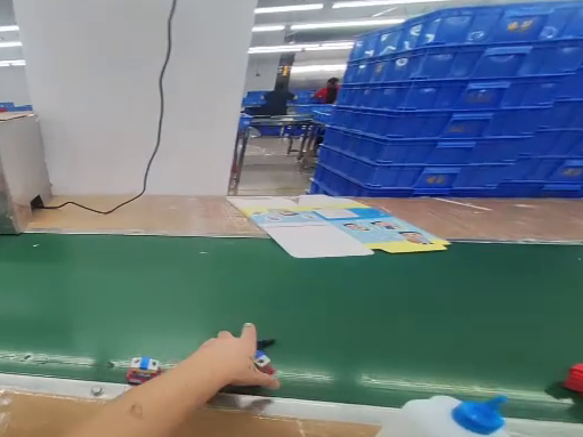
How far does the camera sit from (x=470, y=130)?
160.7 centimetres

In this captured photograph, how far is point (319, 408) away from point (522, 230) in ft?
3.66

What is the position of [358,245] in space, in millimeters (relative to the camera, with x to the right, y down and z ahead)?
(155, 95, 1116)

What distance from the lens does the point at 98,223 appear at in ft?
3.20

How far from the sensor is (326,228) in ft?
3.88

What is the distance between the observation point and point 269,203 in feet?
4.35

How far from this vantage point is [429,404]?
0.40m

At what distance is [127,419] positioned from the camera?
9.88 inches

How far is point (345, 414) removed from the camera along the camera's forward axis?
0.51m

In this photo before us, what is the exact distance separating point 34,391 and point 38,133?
1.04 m

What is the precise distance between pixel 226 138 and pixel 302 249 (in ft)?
1.74

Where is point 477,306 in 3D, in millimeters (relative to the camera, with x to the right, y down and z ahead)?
(602, 427, 1704)

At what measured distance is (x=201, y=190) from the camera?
4.253ft

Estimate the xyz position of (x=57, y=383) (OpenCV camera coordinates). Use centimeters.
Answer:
(-29.9, 31.0, 40.4)

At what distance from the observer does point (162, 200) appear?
123.2 cm
